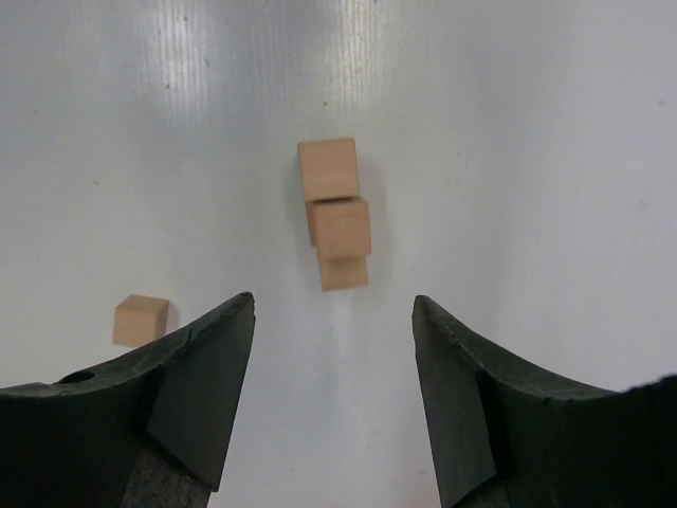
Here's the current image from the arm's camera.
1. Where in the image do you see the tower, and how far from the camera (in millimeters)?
(335, 212), 217mm
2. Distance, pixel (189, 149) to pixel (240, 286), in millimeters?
Roughly 110mm.
